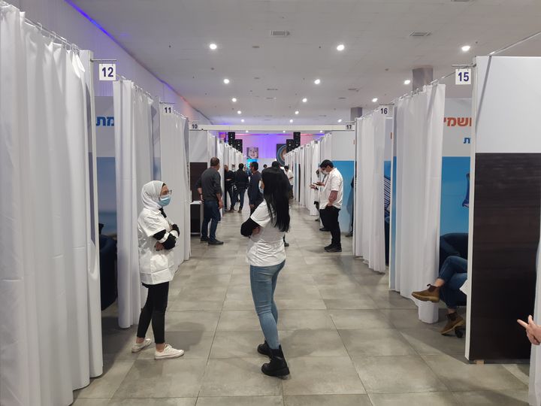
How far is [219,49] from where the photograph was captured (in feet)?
32.8

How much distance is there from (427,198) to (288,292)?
1897 mm

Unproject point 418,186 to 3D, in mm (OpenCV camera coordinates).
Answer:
(1442, -157, 4008)

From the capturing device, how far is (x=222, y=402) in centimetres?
253

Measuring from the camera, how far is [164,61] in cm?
1108

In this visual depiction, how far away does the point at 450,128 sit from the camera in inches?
167

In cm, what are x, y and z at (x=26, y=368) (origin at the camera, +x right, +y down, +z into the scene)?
(-122, 83, 206)

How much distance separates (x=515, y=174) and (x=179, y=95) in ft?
48.2

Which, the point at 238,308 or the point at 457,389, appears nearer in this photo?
the point at 457,389

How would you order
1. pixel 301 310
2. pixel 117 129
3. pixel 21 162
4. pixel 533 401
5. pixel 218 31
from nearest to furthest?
pixel 21 162 < pixel 533 401 < pixel 117 129 < pixel 301 310 < pixel 218 31

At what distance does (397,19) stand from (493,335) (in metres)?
6.75

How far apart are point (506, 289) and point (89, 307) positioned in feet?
9.63

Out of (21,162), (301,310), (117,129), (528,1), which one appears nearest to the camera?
(21,162)

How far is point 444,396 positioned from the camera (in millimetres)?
2607

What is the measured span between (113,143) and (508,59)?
3554 millimetres

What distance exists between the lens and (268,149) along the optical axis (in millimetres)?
31875

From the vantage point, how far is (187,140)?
6.58 metres

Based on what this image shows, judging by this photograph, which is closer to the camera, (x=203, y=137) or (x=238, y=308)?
(x=238, y=308)

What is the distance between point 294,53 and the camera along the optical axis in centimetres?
1030

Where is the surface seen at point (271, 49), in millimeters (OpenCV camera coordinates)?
(27, -3713, 10016)

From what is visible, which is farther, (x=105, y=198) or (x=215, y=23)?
(x=215, y=23)

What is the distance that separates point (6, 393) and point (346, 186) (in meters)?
7.36

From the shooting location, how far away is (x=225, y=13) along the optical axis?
25.1ft
